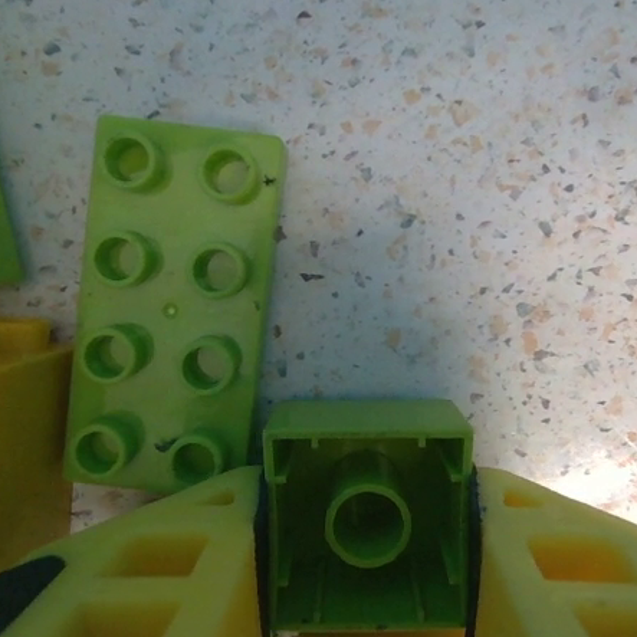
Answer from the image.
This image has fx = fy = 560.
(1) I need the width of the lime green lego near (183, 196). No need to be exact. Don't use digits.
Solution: three centimetres
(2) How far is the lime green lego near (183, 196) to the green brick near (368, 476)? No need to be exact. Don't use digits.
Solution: five centimetres
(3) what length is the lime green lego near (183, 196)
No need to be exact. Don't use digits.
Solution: six centimetres
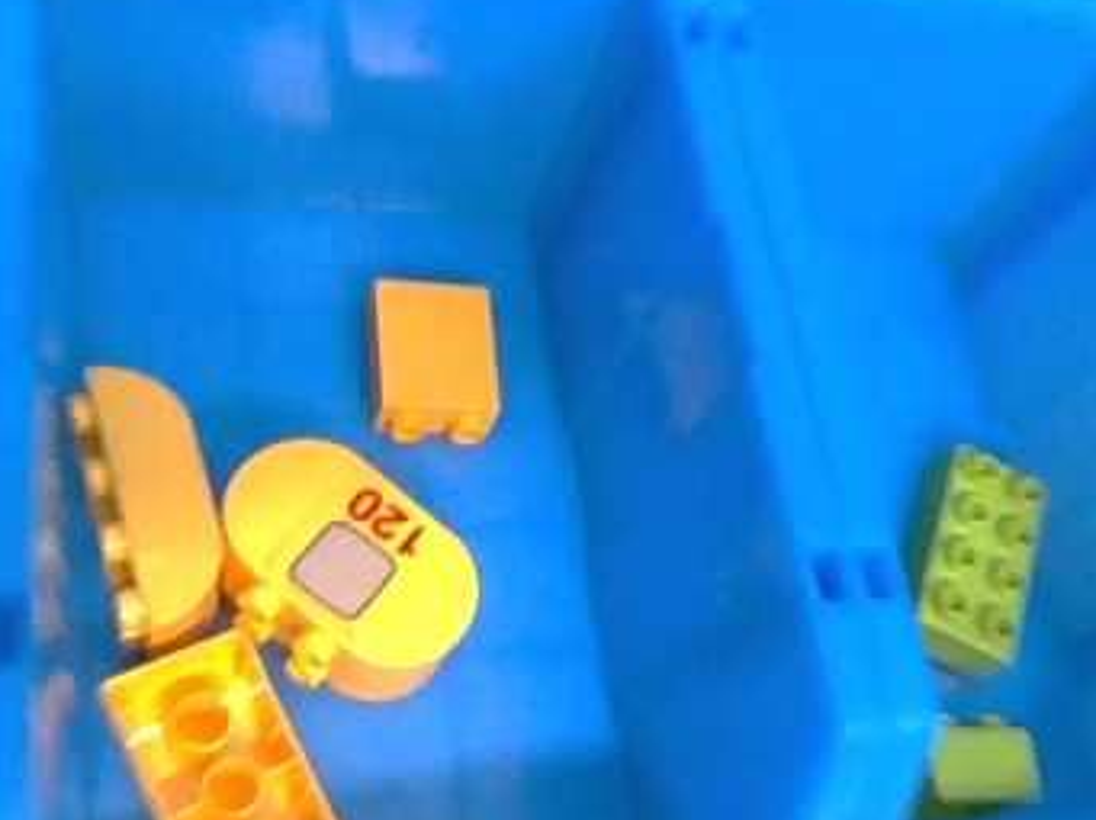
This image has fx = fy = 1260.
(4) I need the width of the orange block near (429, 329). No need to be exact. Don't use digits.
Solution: three centimetres
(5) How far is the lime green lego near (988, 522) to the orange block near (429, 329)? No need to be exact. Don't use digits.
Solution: seventeen centimetres
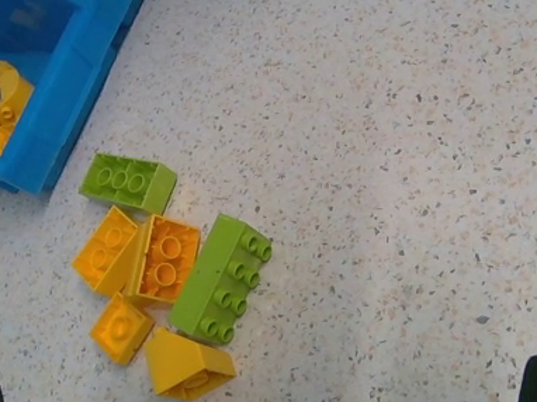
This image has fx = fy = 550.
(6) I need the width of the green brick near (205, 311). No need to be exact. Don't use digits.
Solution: three centimetres
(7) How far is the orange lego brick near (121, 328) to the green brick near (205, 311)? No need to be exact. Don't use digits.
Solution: seven centimetres
